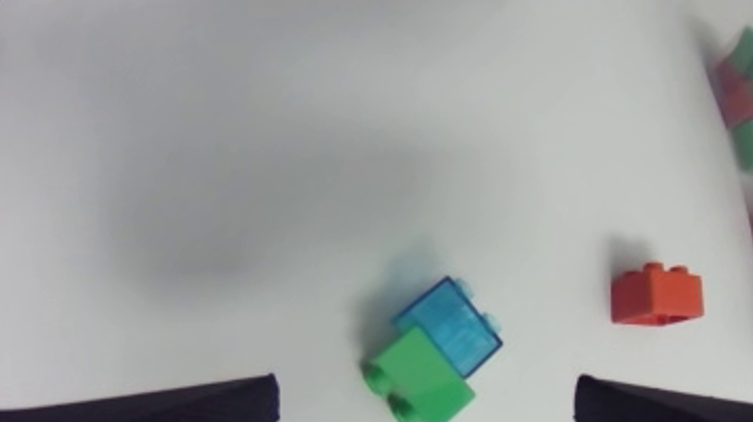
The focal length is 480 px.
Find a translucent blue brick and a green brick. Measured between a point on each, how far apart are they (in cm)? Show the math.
Translucent blue brick: pixel (463, 333), depth ≈ 16.3 cm
Green brick: pixel (412, 376), depth ≈ 15.4 cm
Offset in the image plane ≈ 2.1 cm
Depth offset = 16.3 - 15.4 = 0.9 cm
Distance = √(offset in the image plane² + depth offset²) = √(2.1² + 0.9²) = 2.3 cm
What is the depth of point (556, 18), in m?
0.26
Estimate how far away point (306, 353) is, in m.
0.18
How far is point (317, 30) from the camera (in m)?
0.21
